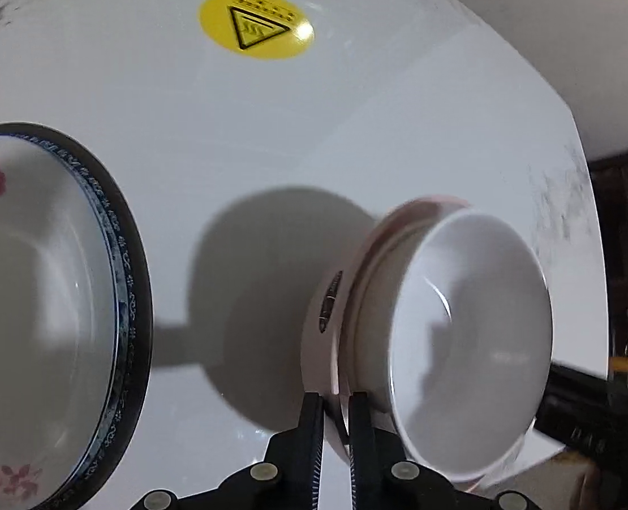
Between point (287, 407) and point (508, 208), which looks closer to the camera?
point (287, 407)

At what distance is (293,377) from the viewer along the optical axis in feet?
0.644

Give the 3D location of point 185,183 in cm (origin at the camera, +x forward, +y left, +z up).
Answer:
(19.3, 7.5, 4.4)

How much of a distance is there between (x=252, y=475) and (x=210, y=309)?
0.124 metres

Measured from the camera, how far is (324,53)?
26.7 centimetres

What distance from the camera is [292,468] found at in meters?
0.076

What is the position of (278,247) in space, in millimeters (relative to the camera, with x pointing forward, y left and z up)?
(210, 22, 5)

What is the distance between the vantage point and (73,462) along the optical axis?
0.349 feet

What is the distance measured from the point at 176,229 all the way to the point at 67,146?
0.261 ft

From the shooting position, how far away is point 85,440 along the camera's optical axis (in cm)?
11.3

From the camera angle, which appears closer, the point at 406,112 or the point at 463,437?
the point at 463,437

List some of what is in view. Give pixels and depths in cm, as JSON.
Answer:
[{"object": "white marble table", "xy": [284, 129], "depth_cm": 23.1}, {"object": "yellow hot-surface sticker", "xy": [255, 24], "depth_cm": 24.2}]

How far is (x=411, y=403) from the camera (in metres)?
0.170

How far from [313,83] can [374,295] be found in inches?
7.74

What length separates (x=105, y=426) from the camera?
11.6cm

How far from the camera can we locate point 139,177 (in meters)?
0.180

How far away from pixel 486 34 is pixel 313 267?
1.825ft

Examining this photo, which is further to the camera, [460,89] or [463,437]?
[460,89]
